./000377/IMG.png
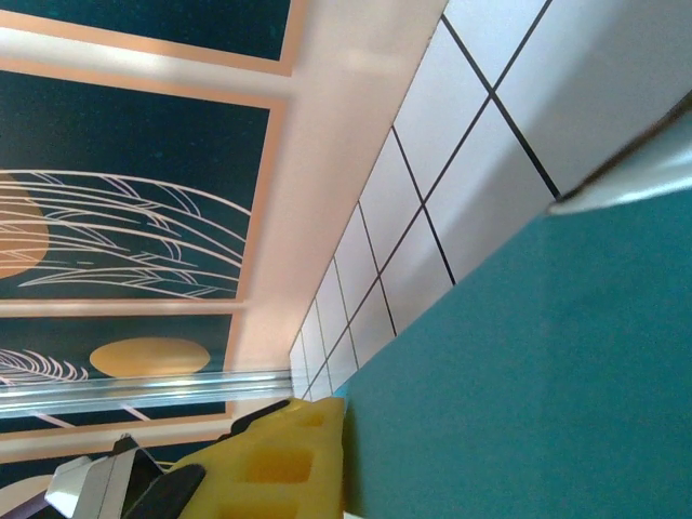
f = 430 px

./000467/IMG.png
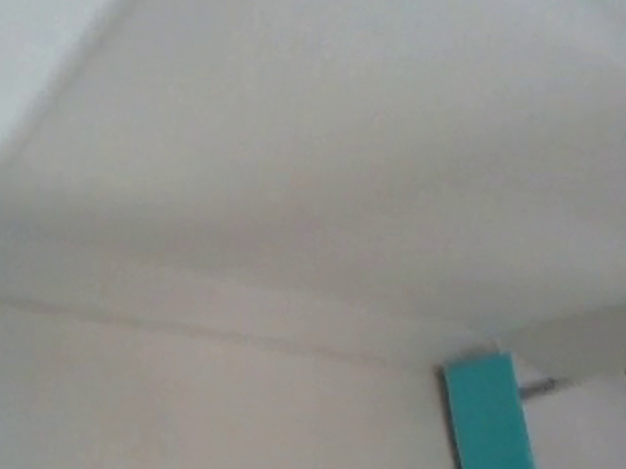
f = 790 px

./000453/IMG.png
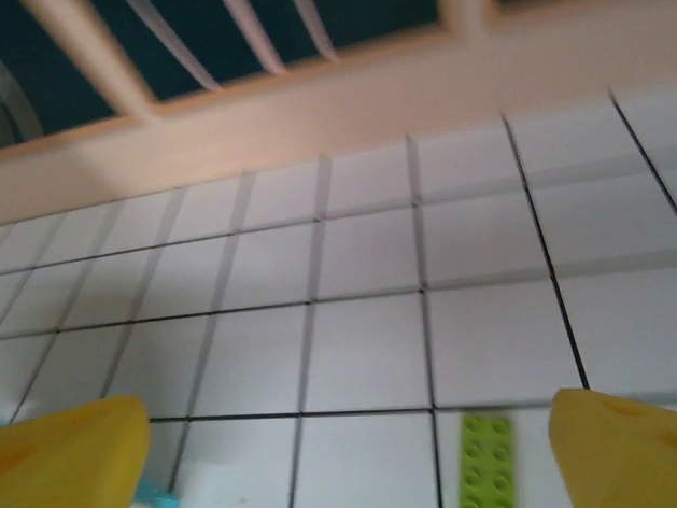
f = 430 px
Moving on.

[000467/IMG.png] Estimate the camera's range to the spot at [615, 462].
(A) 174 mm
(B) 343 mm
B
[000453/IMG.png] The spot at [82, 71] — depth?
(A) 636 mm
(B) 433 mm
B
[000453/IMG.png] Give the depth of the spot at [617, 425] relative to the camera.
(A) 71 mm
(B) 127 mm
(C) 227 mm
A
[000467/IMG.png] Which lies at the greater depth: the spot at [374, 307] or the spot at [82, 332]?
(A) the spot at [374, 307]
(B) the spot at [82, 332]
A
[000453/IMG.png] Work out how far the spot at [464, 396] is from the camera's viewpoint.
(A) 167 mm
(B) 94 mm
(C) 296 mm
C
